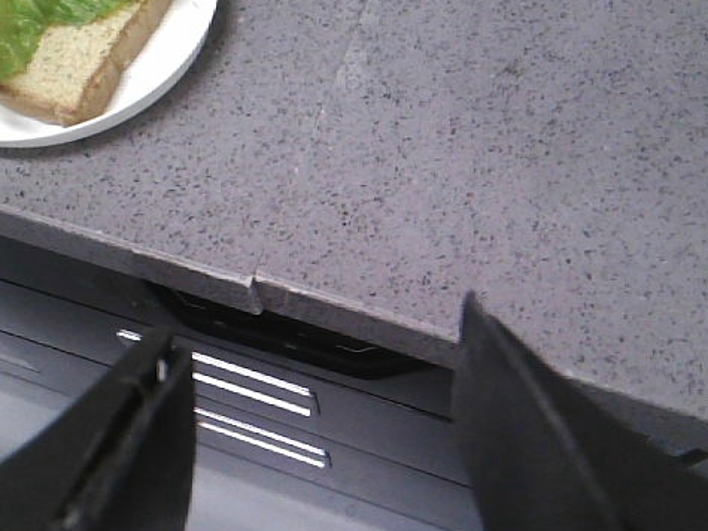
Q1. Scanning sideways across the image, starting from which edge, left or right, would the bread at pixel (66, 87) turn up sooner?
A1. left

Q2. From the camera's perspective, should a hand pushing the bread at pixel (66, 87) sideways toward the gripper start on its right or left side?
A2. left

